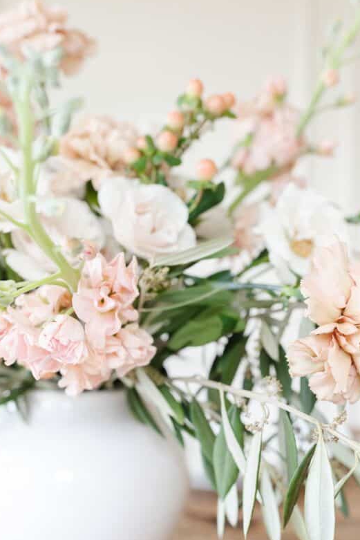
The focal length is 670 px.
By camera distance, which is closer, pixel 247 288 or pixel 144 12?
pixel 247 288

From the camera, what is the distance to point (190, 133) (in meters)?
0.63

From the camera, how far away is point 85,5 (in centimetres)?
192

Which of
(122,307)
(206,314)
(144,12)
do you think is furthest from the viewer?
(144,12)

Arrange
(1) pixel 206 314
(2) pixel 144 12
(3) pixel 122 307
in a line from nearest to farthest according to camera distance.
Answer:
(3) pixel 122 307, (1) pixel 206 314, (2) pixel 144 12

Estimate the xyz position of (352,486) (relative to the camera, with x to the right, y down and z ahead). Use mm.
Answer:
(269, 338, 1048)

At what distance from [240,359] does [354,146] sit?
137cm

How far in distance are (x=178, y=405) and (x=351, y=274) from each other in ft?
0.67

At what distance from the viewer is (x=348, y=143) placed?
186cm

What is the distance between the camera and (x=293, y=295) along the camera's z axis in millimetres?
542

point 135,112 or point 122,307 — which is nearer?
point 122,307

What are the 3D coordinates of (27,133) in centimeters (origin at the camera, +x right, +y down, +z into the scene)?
(-10, -9, 43)

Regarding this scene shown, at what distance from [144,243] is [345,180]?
1439mm

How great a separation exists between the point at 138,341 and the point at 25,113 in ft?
0.57

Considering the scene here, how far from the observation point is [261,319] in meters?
0.62

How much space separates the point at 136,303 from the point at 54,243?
0.09 m

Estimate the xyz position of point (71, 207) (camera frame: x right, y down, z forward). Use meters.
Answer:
(-0.09, -0.05, 0.55)

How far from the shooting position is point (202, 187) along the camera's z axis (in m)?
0.56

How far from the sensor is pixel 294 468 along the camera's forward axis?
0.48 meters

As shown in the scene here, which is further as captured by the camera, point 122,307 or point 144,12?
point 144,12

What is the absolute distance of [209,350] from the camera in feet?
4.50

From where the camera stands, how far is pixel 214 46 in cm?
189

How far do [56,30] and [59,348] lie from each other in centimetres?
34
